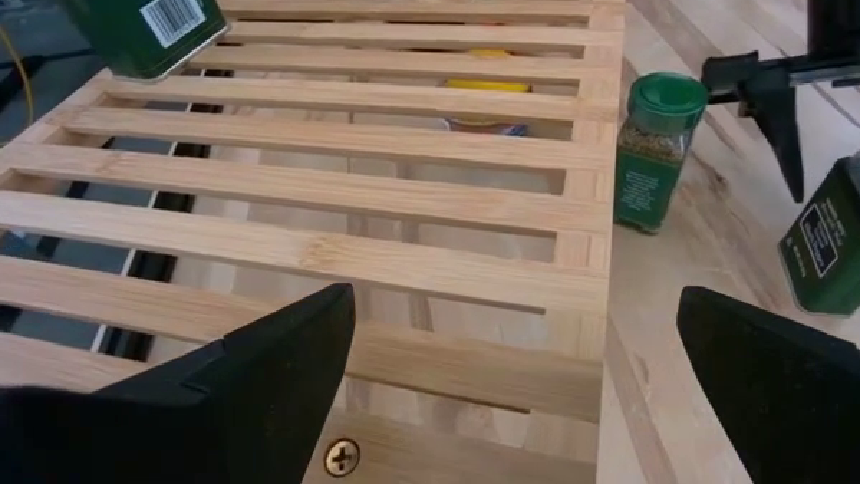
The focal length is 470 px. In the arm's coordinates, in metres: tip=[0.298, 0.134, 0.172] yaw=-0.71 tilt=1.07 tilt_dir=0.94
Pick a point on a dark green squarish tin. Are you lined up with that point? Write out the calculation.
Dark green squarish tin: at (145, 15)
Going straight down, the gripper lands at: (509, 333)
Error right in the image ≈ -0.156 m
Error up in the image ≈ 0.156 m
Image right, in the arm's axes = (cos(yaw), sin(yaw)) = (cos(-0.71), sin(-0.71)) = (0.758, -0.652)
Image up, in the arm's axes = (-sin(yaw), cos(yaw)) = (0.652, 0.758)
Move = error right × image right + error up × image up = -0.156 × (0.758, -0.652) + 0.156 × (0.652, 0.758) = (-0.017, 0.220) m
Goal = tip + move = (0.298, 0.134) + (-0.017, 0.220) = (0.281, 0.354) m
Distance to move = √((-0.017)² + 0.220²) = 0.221 m
Lined up (within 0.02 m)? 0.221 ≥ 0.02, so no
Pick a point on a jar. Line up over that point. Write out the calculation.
Jar: at (668, 96)
Going straight down, the gripper lands at: (509, 333)
Error right in the image ≈ 0.101 m
Error up in the image ≈ 0.183 m
Image right, in the arm's axes = (cos(yaw), sin(yaw)) = (cos(-0.71), sin(-0.71)) = (0.758, -0.652)
Image up, in the arm's axes = (-sin(yaw), cos(yaw)) = (0.652, 0.758)
Move = error right × image right + error up × image up = 0.101 × (0.758, -0.652) + 0.183 × (0.652, 0.758) = (0.196, 0.073) m
Goal = tip + move = (0.298, 0.134) + (0.196, 0.073) = (0.494, 0.207) m
Distance to move = √(0.196² + 0.073²) = 0.209 m
Lined up already (within 0.02 m)? 0.209 ≥ 0.02, so no
